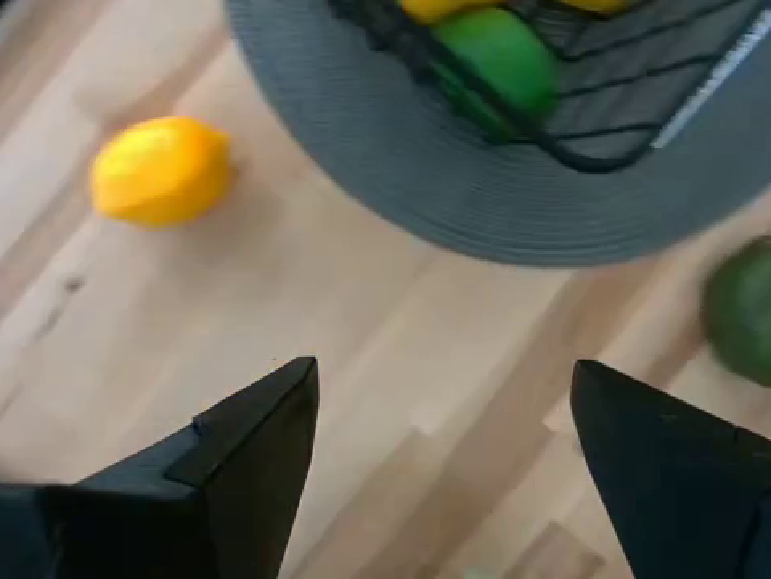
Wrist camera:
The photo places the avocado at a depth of 25.8 cm.
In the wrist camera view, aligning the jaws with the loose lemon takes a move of 12.4 cm to the left and 2.8 cm up.
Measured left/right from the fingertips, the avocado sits 16.8 cm to the right.
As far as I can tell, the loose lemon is 23.7 cm from the camera.
